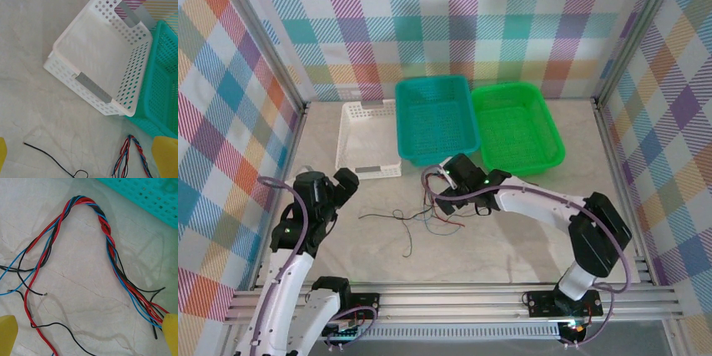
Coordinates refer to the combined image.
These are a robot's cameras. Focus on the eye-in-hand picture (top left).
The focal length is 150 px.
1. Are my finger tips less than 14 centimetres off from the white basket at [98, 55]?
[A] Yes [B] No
B
